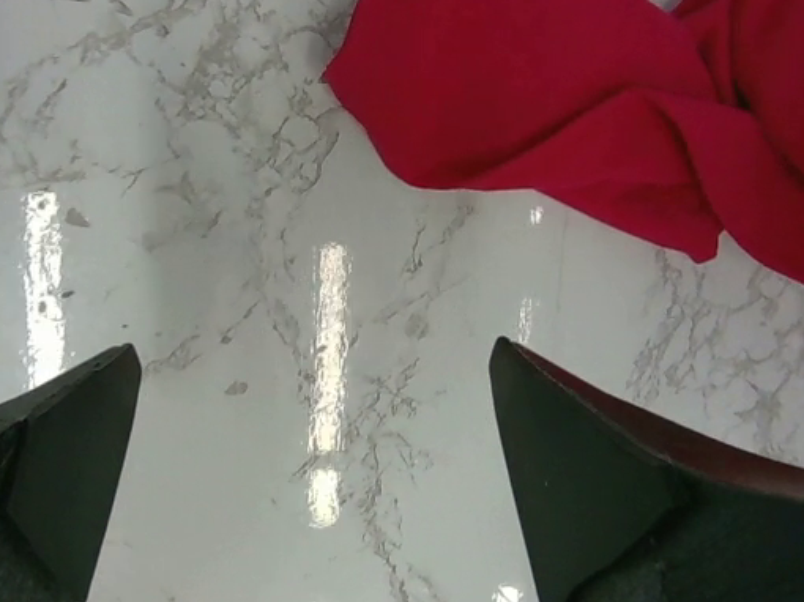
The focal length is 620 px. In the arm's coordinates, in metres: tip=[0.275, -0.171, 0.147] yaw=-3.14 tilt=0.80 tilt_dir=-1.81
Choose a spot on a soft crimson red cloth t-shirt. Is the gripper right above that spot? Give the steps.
Soft crimson red cloth t-shirt: pixel (506, 60)
Going straight down, the gripper lands at: (242, 291)
Error right in the image ~ 0.120 m
Error up in the image ~ 0.105 m
Image right, in the arm's axes = (cos(yaw), sin(yaw)) = (cos(-3.14), sin(-3.14)) = (-1.000, -0.002)
Image up, in the arm's axes = (-sin(yaw), cos(yaw)) = (0.002, -1.000)
Move = error right * image right + error up * image up = 0.120 * (-1.000, -0.002) + 0.105 * (0.002, -1.000) = (-0.120, -0.105) m
Goal = tip + move = (0.275, -0.171) + (-0.120, -0.105) = (0.155, -0.276) m
Distance to move = sqrt((-0.120)**2 + (-0.105)**2) = 0.159 m
Lined up (within 0.02 m)? 0.159 >= 0.02, so no
